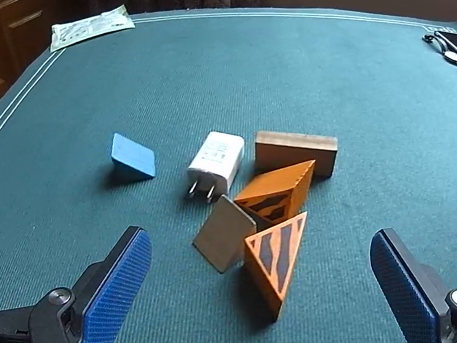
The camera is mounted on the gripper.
Question: Suppose the image is a map with north at the bottom. Is the white charger plug north of the pale wooden block at pixel (222, 240)?
Answer: No.

Question: In standard image coordinates, where y grows downward, which of the white charger plug or the pale wooden block at pixel (222, 240) has the smaller y value?
Answer: The white charger plug.

Question: Scanning this image right to left, as in Arabic, would you reach the blue wedge at pixel (133, 157) after or before the centre?
Answer: After.

Question: Turn the image upside down: which of the orange striped wedge at pixel (276, 260) or the brown block at pixel (293, 150) would now appear lower?
Answer: The brown block.

Question: Turn the photo upside down with a half-turn. Is the brown block at pixel (293, 150) then to the left or right of the white charger plug?
Answer: Left.

